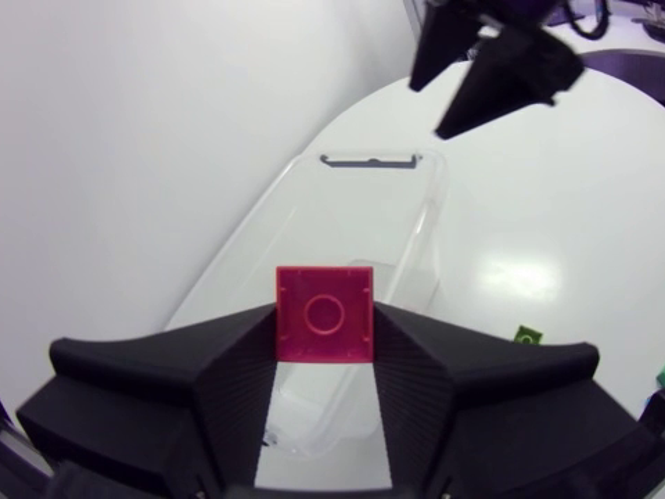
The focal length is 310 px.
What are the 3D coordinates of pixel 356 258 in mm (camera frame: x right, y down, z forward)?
(36, 14, 469)

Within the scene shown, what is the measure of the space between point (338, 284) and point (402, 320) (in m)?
0.029

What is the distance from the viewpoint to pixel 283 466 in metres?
0.305

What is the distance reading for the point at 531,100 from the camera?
0.140 meters

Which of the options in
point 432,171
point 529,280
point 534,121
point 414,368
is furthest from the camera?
point 534,121

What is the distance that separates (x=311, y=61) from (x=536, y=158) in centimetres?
60.2

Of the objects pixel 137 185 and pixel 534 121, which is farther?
pixel 534 121

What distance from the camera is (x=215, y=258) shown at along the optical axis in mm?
610

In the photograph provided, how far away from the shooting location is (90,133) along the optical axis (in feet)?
1.170

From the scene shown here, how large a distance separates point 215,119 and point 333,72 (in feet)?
1.407

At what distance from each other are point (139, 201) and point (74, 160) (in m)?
0.141

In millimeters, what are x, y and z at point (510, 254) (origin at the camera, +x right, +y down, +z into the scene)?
(236, 10, 370)

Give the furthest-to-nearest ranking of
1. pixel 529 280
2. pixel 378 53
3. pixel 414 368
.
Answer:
1. pixel 378 53
2. pixel 529 280
3. pixel 414 368

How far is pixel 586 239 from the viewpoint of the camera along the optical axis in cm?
32.7

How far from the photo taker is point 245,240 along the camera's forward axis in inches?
12.54

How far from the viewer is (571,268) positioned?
318 millimetres

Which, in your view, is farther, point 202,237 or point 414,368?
point 202,237

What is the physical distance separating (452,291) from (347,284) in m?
0.312

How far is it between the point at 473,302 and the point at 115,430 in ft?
1.254

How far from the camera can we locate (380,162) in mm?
325

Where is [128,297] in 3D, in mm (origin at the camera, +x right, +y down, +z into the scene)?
(-359, 91, 467)

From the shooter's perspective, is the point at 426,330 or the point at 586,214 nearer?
the point at 426,330

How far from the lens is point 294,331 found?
0.102 meters
